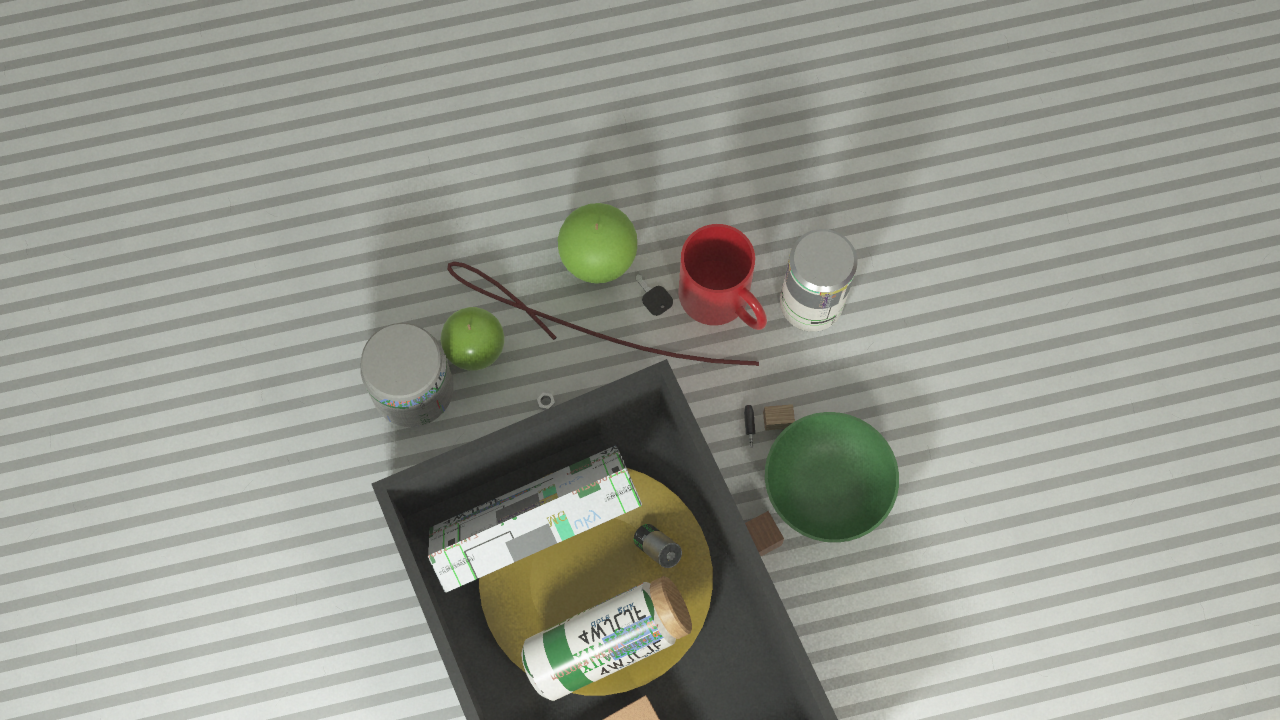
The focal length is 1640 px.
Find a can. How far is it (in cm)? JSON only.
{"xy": [817, 280], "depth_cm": 157.5}
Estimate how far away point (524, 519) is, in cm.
150.0
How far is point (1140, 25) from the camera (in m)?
1.803
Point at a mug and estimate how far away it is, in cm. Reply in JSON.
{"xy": [719, 269], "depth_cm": 170.6}
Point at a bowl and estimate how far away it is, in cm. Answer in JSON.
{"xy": [831, 477], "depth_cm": 163.5}
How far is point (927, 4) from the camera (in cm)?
181.1
